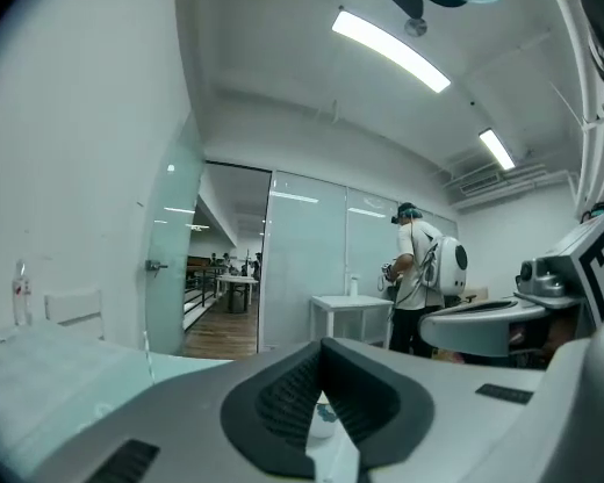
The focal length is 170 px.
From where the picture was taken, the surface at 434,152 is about 258 centimeters away.
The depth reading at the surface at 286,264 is 202 centimeters.
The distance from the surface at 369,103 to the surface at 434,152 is 169 centimeters.
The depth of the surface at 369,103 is 199 centimeters.
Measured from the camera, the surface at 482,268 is 272 centimeters away.
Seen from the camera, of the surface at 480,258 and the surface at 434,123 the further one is the surface at 480,258.
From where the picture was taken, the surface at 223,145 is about 201 centimeters away.
